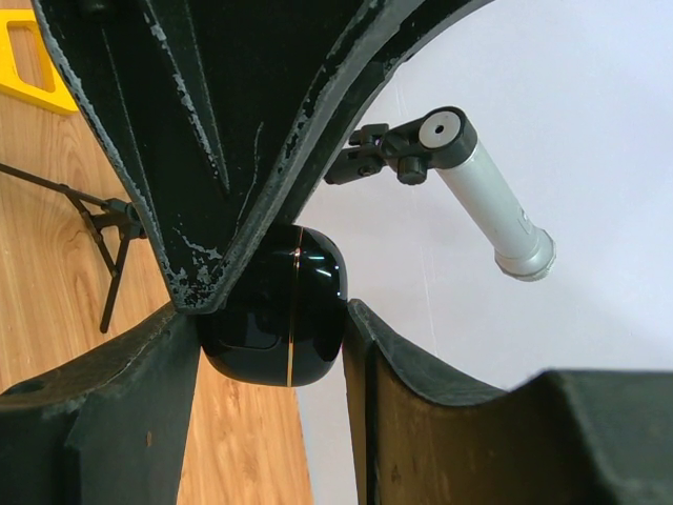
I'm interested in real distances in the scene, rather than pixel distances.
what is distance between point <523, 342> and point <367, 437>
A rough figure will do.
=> 0.55m
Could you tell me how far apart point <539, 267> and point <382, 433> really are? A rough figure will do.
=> 0.36m
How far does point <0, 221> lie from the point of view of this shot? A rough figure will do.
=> 0.35m
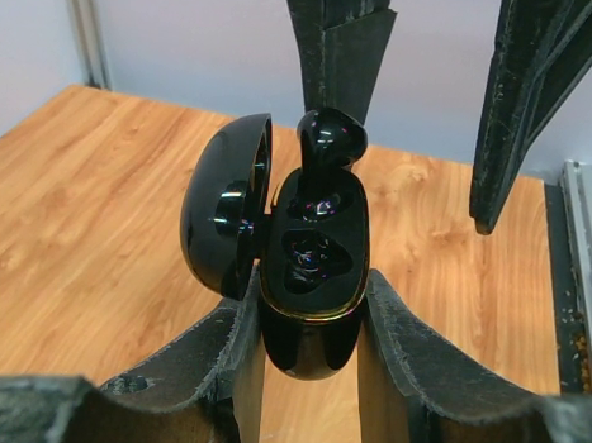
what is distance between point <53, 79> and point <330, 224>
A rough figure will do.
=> 0.80m
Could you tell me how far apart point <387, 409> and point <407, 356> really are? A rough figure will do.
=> 0.01m
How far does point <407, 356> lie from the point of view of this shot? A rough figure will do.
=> 0.09m
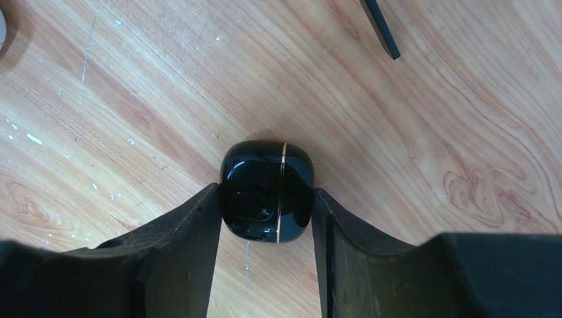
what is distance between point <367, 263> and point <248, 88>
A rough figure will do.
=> 0.10m
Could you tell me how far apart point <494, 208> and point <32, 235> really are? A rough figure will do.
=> 0.28m
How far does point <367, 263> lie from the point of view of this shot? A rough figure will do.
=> 0.05m
